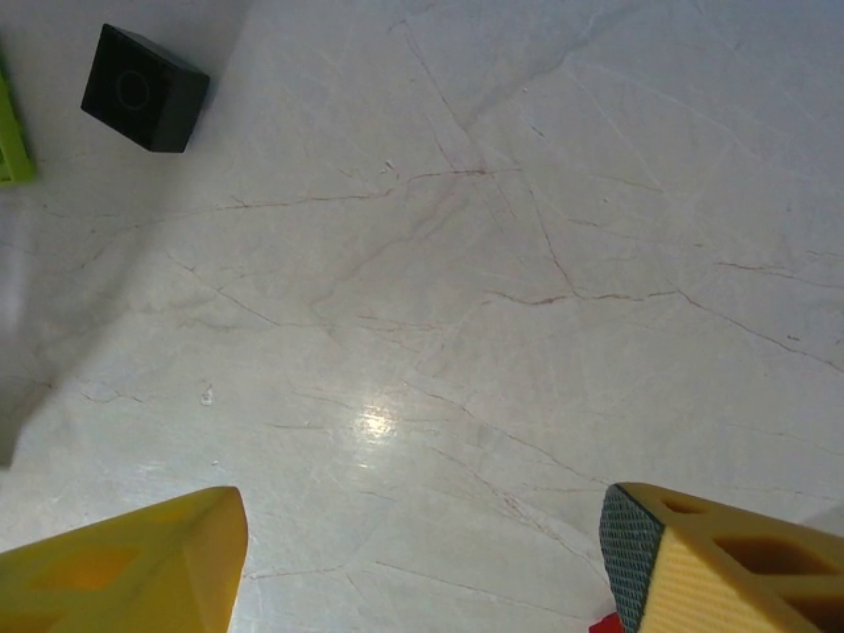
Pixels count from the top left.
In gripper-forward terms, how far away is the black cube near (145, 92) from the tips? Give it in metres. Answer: 0.13 metres forward.
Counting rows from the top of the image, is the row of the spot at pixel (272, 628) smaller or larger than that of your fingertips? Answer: The row number is larger for the spot at pixel (272, 628).
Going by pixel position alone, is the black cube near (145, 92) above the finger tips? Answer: Yes.
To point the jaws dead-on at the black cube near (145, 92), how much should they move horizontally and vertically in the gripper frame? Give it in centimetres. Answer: It's 10 centimetres to the left and 6 centimetres up in the gripper's frame.
